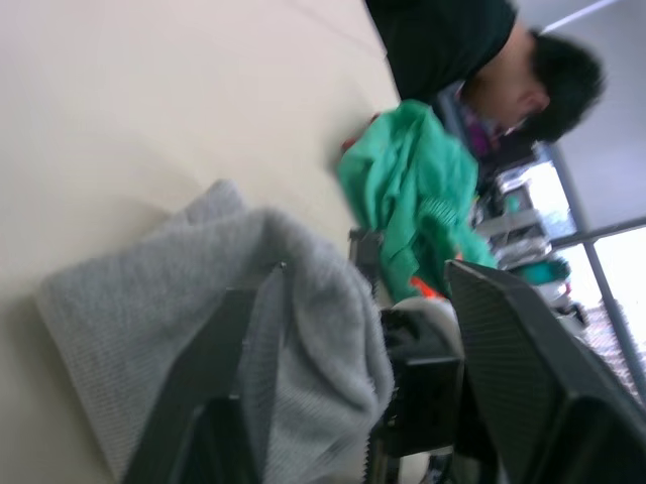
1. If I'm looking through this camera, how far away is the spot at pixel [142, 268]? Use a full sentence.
By my estimate, the spot at pixel [142, 268] is 0.099 meters from the camera.
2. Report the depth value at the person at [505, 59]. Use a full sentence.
The image puts the person at [505, 59] at a depth of 0.924 meters.
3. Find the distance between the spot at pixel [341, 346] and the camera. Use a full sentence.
Seen from the camera, the spot at pixel [341, 346] lies at a depth of 0.105 meters.
